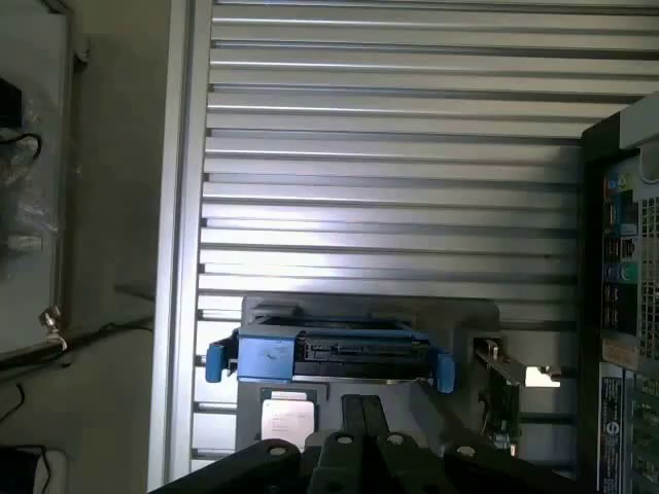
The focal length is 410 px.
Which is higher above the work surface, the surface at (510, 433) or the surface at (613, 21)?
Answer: The surface at (510, 433)
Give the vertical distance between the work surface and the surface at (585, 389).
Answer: 0.017 metres
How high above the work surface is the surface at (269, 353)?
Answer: 0.163 metres
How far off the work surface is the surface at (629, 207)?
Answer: 0.049 metres
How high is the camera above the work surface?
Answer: 0.351 metres
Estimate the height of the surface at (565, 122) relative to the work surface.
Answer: 0.000 metres
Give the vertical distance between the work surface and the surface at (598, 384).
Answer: 0.017 metres
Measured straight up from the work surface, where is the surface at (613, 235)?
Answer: 0.032 metres
